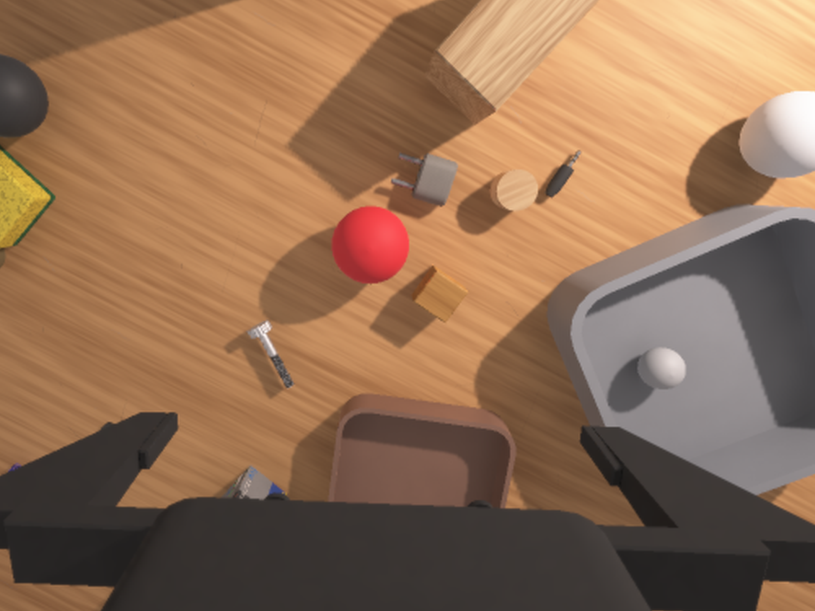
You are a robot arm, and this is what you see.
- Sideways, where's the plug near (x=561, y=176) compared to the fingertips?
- From here, 13.5 cm right.
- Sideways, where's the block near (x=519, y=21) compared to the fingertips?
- From here, 8.2 cm right.
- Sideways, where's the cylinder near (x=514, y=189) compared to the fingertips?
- From here, 9.8 cm right.
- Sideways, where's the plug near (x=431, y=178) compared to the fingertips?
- From here, 3.9 cm right.
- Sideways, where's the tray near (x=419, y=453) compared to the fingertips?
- From here, 3.8 cm right.
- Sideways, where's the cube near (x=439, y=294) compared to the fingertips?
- From here, 4.7 cm right.
